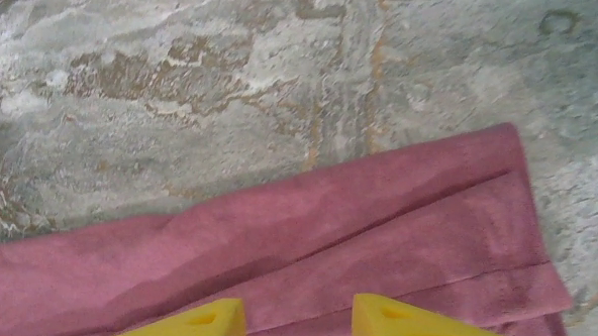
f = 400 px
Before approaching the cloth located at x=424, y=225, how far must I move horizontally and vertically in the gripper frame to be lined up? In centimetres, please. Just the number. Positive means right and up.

(5.4, -2.1)

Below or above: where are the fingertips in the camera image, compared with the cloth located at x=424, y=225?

below

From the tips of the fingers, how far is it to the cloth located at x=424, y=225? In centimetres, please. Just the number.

9.0

